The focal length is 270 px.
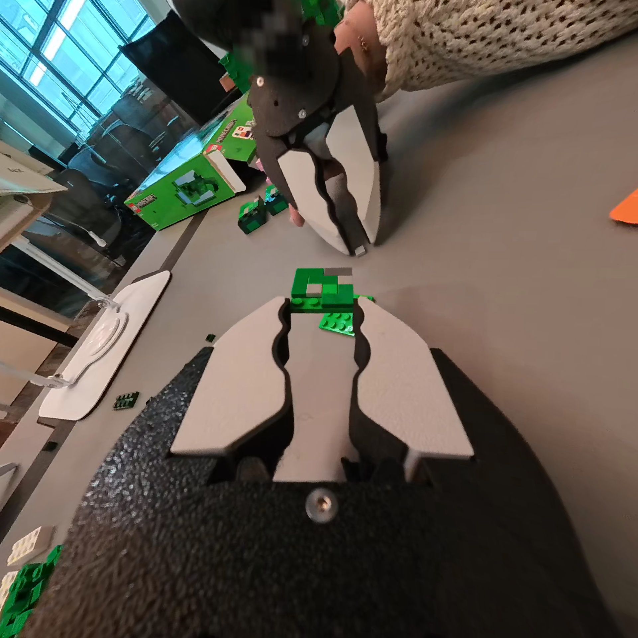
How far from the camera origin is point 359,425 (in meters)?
0.072

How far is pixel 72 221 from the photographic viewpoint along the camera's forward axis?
2497 millimetres

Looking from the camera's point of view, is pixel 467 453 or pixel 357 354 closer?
pixel 467 453

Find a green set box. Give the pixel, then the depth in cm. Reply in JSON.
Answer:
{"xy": [186, 186], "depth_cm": 45.9}

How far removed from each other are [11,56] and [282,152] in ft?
22.425

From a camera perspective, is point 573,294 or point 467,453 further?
point 573,294

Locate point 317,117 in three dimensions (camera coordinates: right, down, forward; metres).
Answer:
(-0.001, -0.148, 0.197)

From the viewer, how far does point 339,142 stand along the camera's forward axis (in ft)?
0.635

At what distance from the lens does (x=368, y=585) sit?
0.133 ft

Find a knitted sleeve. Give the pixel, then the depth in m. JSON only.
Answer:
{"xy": [483, 41], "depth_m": 0.191}

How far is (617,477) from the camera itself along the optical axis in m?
0.092

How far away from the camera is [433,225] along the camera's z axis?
0.198 metres

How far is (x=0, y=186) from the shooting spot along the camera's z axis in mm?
284

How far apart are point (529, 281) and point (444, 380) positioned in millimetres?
104

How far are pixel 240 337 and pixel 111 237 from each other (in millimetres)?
3107

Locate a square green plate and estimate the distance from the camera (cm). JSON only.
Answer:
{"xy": [322, 288], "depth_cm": 13.9}

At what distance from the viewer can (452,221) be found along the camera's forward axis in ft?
0.625

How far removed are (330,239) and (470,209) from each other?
0.335ft

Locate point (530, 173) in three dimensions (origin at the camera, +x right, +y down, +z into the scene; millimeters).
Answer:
(141, -97, 178)

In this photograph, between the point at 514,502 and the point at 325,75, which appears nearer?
the point at 514,502
